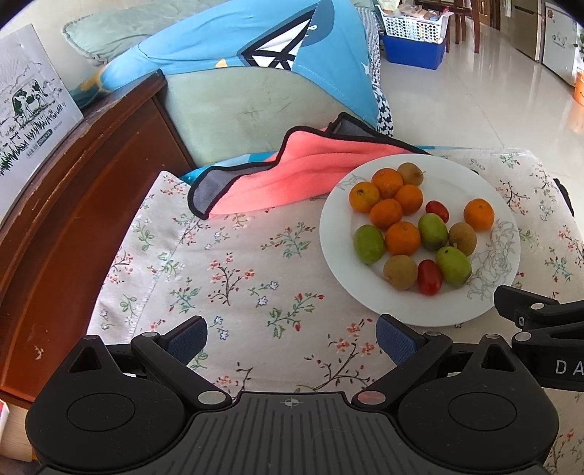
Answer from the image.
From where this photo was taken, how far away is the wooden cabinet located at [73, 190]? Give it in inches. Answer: Approximately 8.8 in.
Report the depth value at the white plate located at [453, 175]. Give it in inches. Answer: Approximately 10.3 in.
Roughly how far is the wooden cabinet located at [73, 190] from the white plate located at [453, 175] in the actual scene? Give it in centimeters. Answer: Approximately 42.6 cm.
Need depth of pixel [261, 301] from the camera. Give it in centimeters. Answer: Approximately 24.7 cm.
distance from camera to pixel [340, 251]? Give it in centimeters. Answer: Approximately 24.6 cm.
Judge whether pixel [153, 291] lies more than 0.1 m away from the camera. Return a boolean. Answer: True
